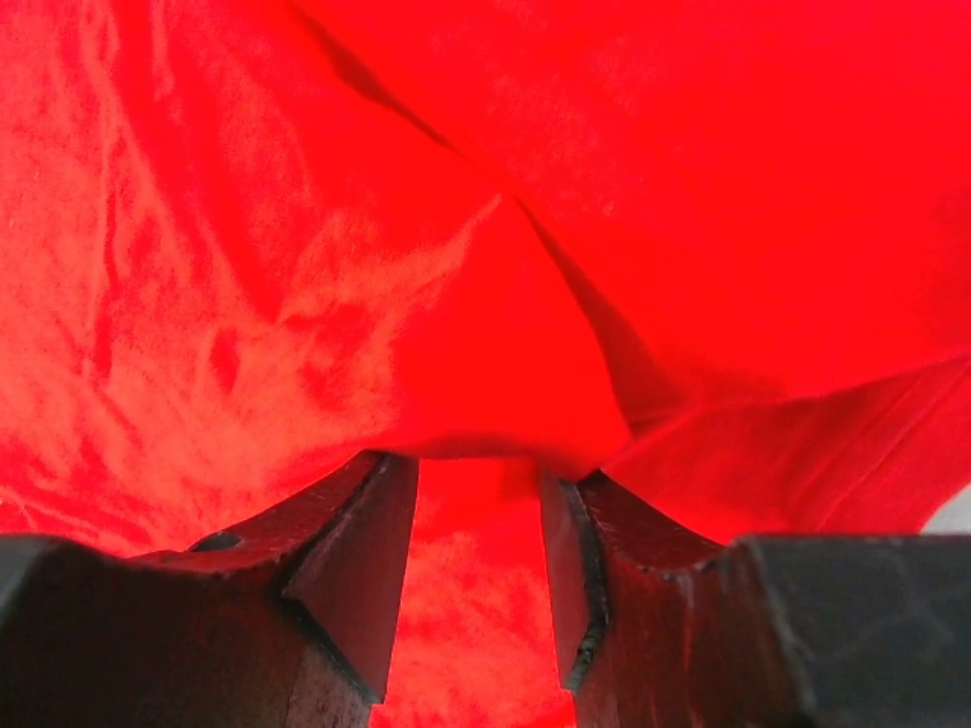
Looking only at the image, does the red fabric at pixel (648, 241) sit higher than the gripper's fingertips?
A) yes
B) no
A
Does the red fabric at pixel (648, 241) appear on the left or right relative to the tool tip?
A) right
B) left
A
